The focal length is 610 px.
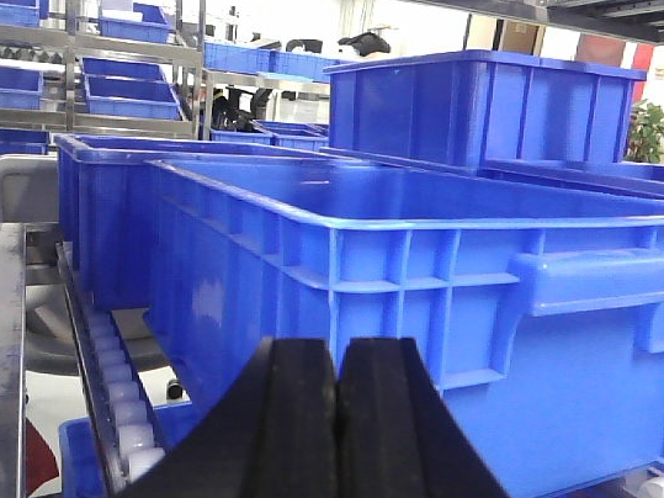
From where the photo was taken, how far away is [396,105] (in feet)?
3.325

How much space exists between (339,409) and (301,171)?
0.629 meters

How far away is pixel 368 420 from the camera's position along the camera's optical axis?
0.089 meters

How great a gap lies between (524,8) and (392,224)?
3.495ft

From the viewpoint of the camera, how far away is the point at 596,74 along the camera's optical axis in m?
0.927

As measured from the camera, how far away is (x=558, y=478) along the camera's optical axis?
37.0 centimetres

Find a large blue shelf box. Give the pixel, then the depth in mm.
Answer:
(439, 244), 289 mm

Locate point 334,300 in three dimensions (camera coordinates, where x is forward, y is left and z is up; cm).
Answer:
(27.6, -0.1, -2.3)

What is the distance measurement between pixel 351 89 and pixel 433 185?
1.649ft

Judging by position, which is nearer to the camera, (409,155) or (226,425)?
(226,425)

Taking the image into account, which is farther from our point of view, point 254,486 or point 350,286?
point 350,286

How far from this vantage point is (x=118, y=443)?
1.253ft

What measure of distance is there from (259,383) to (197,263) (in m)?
0.360

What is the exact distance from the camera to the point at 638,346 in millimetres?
378

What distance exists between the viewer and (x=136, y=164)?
0.614 m

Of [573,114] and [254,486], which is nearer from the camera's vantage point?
[254,486]

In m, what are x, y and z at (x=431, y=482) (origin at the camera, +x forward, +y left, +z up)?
(0.076, -0.012, -0.028)

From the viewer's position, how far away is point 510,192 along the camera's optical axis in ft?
1.945
